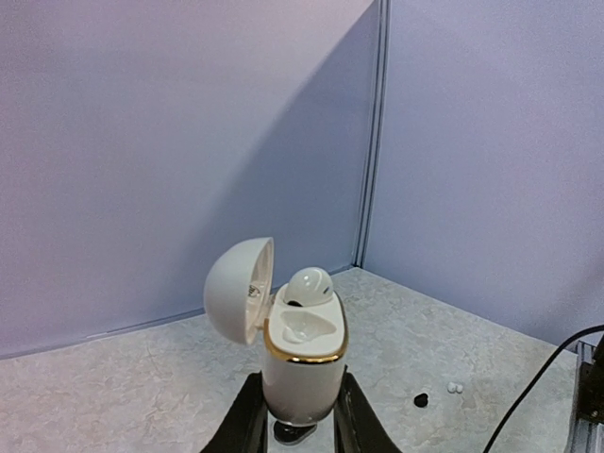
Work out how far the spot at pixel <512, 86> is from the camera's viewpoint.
around 0.637 metres

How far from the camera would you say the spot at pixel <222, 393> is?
around 0.434 metres

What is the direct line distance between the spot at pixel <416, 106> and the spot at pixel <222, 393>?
around 0.866 metres

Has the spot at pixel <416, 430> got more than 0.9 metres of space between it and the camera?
no

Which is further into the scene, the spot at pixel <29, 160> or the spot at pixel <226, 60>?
the spot at pixel <226, 60>

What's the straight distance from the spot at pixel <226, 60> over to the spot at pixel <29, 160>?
around 0.417 metres

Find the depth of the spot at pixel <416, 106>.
around 0.857 metres

